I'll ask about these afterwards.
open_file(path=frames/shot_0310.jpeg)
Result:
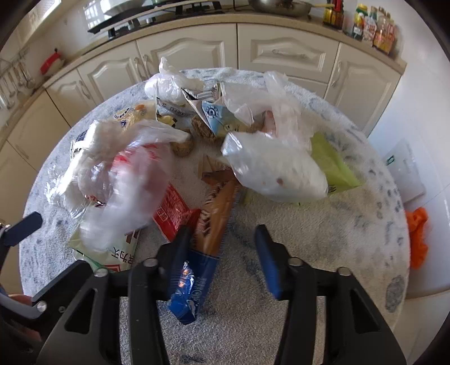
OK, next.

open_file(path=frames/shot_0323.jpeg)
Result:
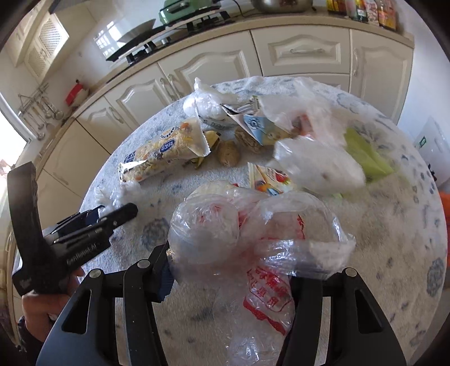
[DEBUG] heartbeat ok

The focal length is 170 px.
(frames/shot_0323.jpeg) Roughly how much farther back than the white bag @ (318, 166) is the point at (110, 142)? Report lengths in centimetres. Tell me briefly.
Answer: Depth-wise, the point at (110, 142) exceeds the white bag @ (318, 166) by 99.9 centimeters.
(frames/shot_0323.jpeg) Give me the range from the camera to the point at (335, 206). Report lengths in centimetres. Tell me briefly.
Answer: Measured from the camera, the point at (335, 206) is 12.5 centimeters away.
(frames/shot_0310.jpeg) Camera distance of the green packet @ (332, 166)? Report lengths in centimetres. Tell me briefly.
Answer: Measured from the camera, the green packet @ (332, 166) is 12.0 centimeters away.
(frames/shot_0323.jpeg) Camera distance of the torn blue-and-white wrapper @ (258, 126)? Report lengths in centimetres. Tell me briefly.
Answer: From the lens, the torn blue-and-white wrapper @ (258, 126) is about 13.6 centimeters away.
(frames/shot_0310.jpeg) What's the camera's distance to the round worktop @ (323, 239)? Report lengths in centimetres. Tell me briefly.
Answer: Looking through the camera, the round worktop @ (323, 239) is about 11.8 centimeters away.
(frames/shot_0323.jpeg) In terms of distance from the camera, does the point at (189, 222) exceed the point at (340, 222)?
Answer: Nope
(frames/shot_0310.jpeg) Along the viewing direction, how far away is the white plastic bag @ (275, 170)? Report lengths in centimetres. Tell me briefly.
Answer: The z-distance from the camera to the white plastic bag @ (275, 170) is 6.9 centimeters.
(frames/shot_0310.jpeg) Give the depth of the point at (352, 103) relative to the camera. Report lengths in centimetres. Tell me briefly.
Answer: The z-distance from the camera to the point at (352, 103) is 60.1 centimeters.
